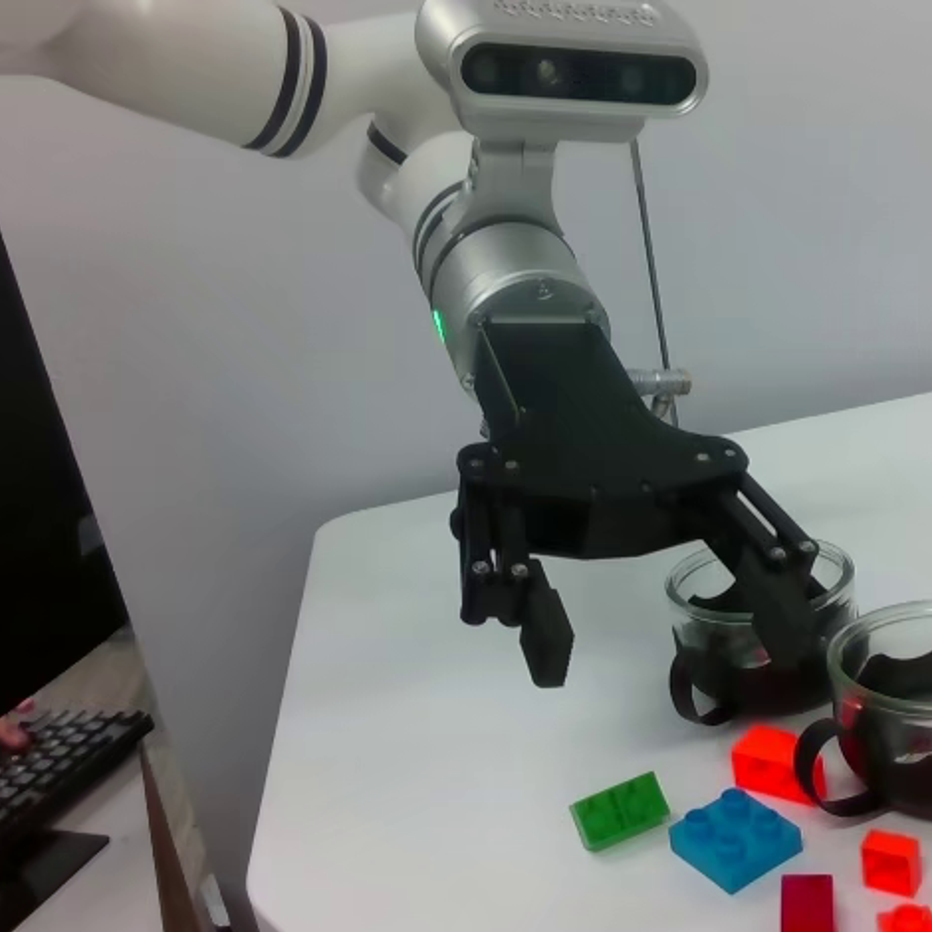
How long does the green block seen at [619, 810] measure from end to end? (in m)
Approximately 0.033 m.

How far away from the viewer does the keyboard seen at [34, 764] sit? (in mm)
Somewhere near 950 mm.

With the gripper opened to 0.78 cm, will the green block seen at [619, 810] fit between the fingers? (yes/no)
no

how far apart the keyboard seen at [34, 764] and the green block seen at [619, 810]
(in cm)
Close to 69.1 cm.

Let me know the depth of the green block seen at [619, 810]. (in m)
That's 0.425 m.

